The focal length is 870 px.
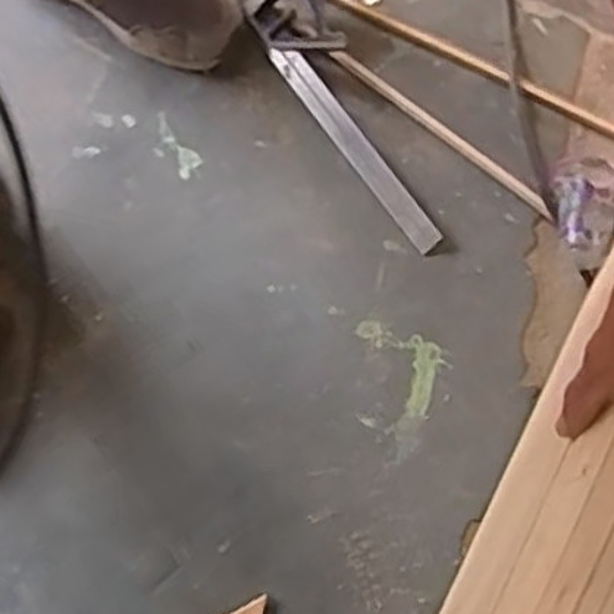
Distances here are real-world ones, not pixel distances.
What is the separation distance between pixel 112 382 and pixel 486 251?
36.5 cm

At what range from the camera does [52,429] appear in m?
0.789

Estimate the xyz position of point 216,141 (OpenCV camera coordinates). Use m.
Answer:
(-0.083, -0.154, 0.862)

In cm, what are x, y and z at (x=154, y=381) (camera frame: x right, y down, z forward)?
(-13.7, 7.0, 80.6)

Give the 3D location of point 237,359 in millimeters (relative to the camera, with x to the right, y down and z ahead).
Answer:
(-63, 51, 809)

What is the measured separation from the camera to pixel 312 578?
2.417 feet

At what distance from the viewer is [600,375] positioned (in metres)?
0.442

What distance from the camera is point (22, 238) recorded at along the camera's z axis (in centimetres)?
84.1

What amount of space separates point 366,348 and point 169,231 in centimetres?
21.8

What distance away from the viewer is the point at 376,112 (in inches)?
33.63

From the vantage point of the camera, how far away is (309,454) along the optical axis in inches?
30.33

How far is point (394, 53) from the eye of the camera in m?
0.877

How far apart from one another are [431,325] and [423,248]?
73 mm

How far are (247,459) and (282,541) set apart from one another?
0.266 ft

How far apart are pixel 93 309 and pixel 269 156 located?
22.0cm

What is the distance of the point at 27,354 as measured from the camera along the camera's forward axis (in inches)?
32.18

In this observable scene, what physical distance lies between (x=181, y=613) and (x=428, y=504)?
23.2 centimetres

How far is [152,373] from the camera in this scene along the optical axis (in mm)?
808
